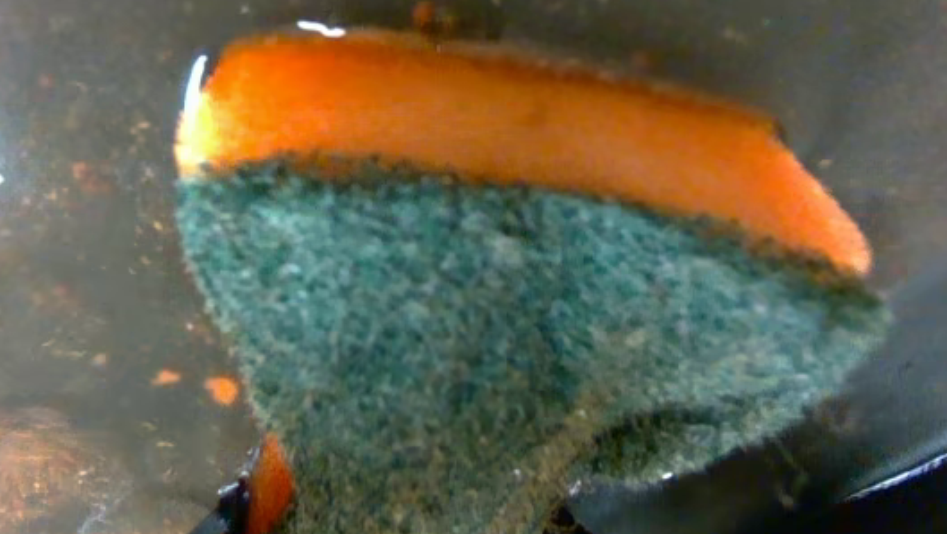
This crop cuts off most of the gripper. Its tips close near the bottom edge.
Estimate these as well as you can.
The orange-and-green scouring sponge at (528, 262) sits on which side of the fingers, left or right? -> The answer is right.
